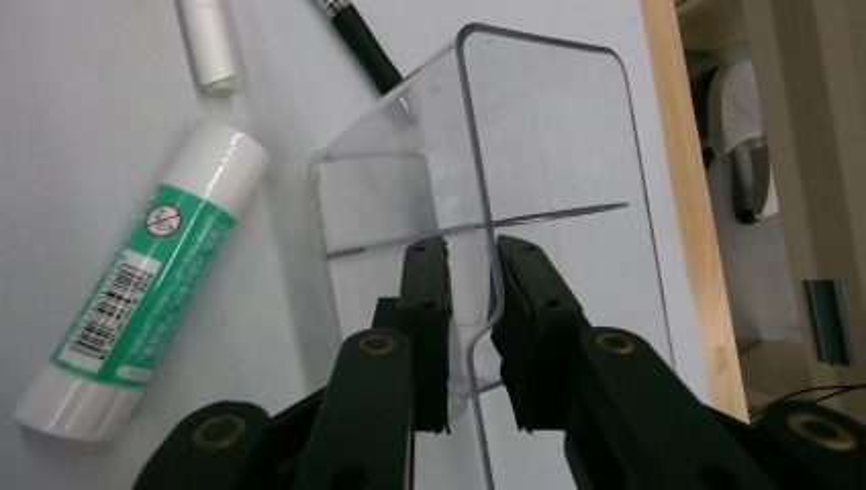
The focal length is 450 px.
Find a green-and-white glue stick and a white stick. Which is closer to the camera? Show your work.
Green-and-white glue stick: at (143, 307), depth ≈ 12.3 cm
White stick: at (207, 39), depth ≈ 15.5 cm
Compare the depths: 12.3 < 15.5
Closer to the camera: green-and-white glue stick
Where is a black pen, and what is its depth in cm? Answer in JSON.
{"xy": [362, 47], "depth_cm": 18.8}
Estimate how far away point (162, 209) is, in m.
0.130
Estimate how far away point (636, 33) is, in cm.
31.5
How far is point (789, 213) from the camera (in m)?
1.112
